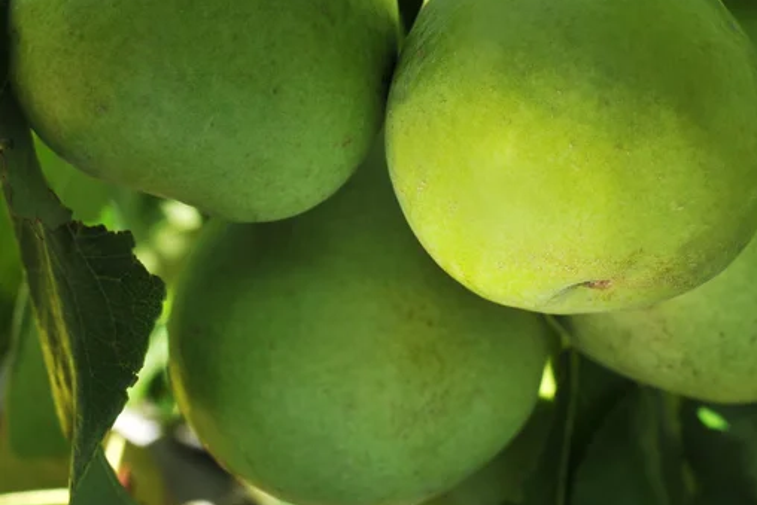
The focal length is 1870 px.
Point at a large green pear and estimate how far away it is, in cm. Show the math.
Location: (346, 356)
Edge pixels: (176, 297), (525, 419)
Size in the image = √((525 - 176)² + (419 - 297)²) = 370 px
Real size ≈ 6.9 cm
Depth = focal length · real size / size in the image = 1870 · 6.9 / 370 = 34.9 cm
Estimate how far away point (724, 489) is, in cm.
42.4
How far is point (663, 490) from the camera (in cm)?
40.6
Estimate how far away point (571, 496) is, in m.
0.41
